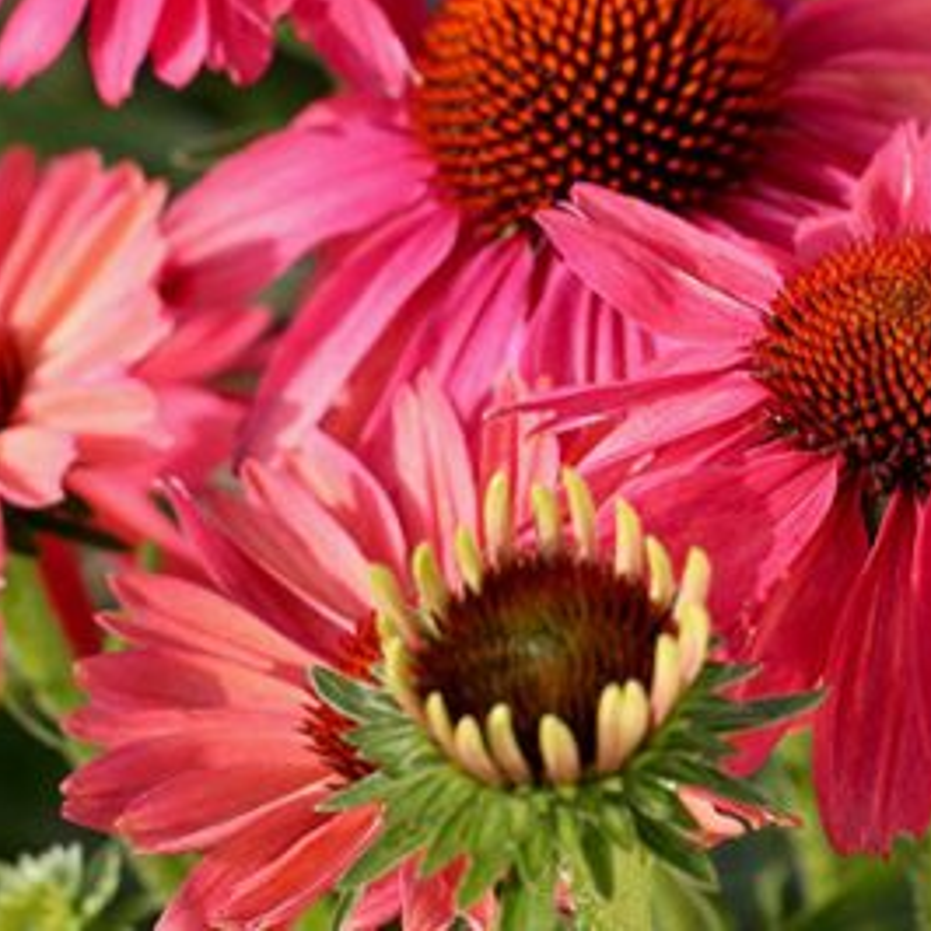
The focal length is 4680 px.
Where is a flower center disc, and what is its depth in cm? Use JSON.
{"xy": [596, 71], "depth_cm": 41.9}
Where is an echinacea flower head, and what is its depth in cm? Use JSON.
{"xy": [603, 117], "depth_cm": 42.1}
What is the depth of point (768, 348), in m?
0.376
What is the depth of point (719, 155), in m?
0.427
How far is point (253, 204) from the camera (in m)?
0.435
